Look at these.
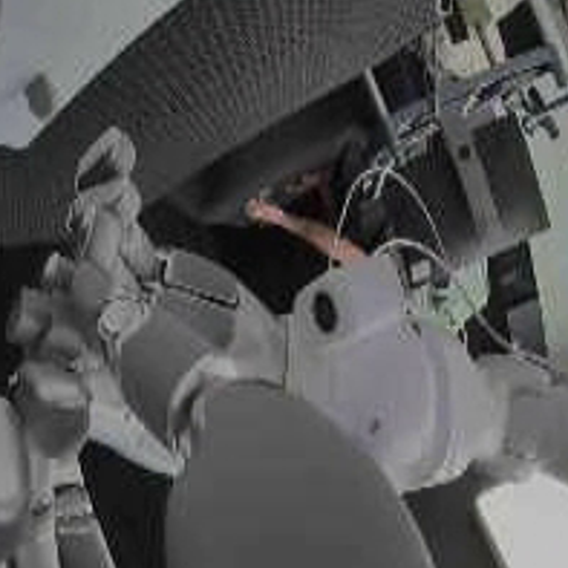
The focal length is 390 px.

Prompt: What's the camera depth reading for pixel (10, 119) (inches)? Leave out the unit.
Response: 9.3

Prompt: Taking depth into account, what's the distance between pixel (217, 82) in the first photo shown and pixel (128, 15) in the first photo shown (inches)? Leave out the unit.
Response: 7.5

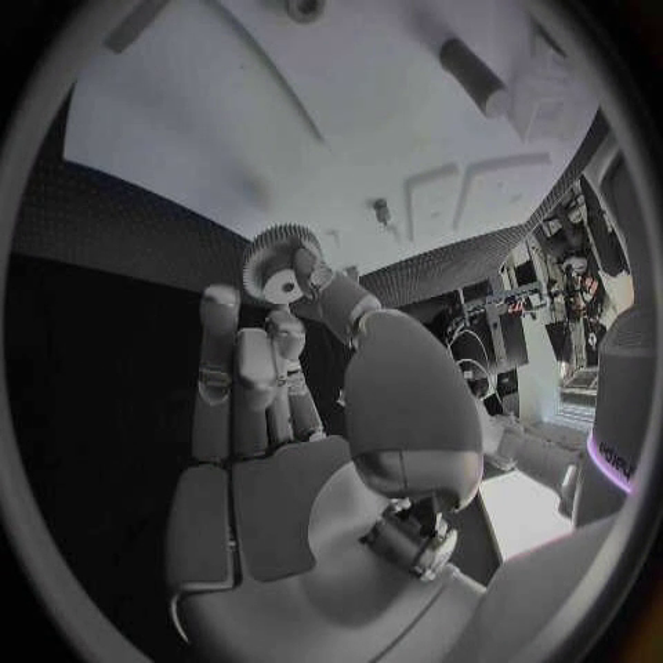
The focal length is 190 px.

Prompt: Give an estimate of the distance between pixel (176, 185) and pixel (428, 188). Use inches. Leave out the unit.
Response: 8.3

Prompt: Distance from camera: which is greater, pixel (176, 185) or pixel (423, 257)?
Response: pixel (423, 257)

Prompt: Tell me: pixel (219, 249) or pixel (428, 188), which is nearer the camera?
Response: pixel (428, 188)

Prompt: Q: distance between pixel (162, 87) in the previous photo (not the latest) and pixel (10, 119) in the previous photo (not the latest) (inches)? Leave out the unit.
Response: 6.4

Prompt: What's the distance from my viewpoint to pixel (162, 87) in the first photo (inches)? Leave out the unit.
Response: 14.5

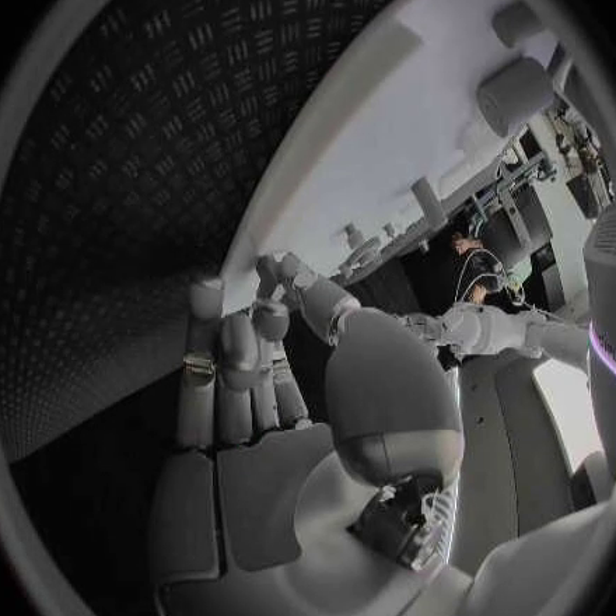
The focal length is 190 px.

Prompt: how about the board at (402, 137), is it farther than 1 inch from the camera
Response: Yes

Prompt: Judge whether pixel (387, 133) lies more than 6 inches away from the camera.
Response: No

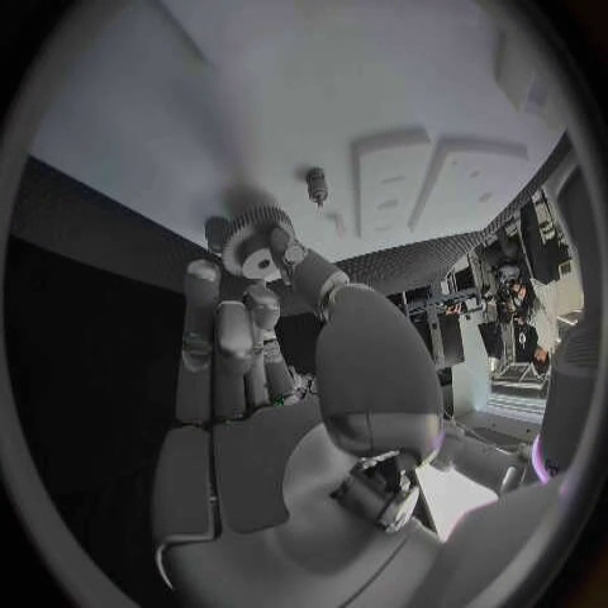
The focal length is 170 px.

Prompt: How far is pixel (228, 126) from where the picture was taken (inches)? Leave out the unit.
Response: 2.6

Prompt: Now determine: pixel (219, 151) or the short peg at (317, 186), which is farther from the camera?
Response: short peg at (317, 186)

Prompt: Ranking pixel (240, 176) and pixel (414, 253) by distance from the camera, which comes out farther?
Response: pixel (414, 253)

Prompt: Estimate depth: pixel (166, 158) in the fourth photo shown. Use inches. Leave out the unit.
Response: 2.8

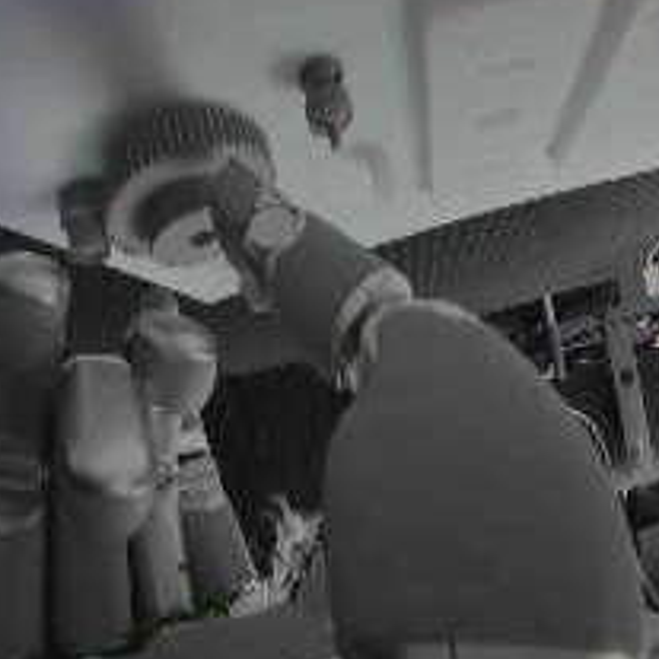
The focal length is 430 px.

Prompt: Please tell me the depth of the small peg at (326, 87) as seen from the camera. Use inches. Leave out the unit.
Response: 4.5

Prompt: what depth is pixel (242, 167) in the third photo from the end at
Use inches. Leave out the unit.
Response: 2.8

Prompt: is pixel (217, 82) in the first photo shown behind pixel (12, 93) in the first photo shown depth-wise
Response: Yes

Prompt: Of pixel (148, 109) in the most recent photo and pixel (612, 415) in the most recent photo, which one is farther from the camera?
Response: pixel (612, 415) in the most recent photo

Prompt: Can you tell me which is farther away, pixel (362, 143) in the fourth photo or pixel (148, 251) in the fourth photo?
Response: pixel (148, 251) in the fourth photo

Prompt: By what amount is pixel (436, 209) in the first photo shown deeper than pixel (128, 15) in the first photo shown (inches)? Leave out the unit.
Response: 42.1

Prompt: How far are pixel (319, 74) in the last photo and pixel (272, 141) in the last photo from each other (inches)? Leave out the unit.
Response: 1.5

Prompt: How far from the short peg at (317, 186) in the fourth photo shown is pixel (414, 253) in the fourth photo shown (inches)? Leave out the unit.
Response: 9.9

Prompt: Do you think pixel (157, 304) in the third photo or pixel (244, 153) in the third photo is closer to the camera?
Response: pixel (244, 153) in the third photo

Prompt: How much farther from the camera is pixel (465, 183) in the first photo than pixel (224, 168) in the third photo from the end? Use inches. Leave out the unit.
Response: 44.4

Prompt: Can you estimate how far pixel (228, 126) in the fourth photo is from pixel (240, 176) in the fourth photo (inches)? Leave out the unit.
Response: 1.3

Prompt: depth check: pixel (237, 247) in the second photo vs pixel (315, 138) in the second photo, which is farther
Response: pixel (237, 247) in the second photo

